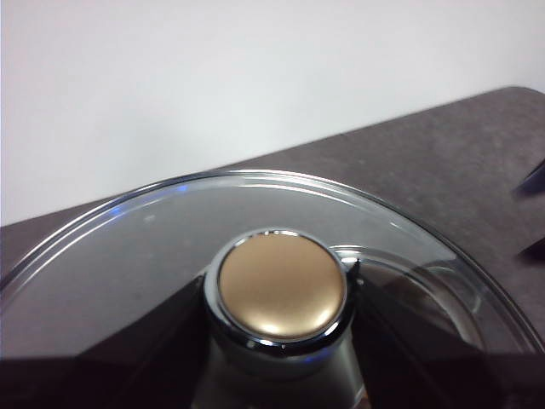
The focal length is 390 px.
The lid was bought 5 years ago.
Less than 5 inches between the lens and the lid at (171, 246)? Return a boolean.

False

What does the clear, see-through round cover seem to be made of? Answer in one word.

Glass

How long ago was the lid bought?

The lid was bought 5 years ago.

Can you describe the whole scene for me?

A transparent round lid with a shiny rim fills much of the view, with a tan-topped knob at its center. Behind it is a dark grayish-brown surface with a plain pale background above. Dark, blurry shapes are visible along the bottom and at the right edge.

Which is farther from the spot the photo was taken from, the spot at pixel (479, 136) or the spot at pixel (254, 304)?

The spot at pixel (479, 136) is the farther one.

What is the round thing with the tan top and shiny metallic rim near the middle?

It looks like the knob of a lid.

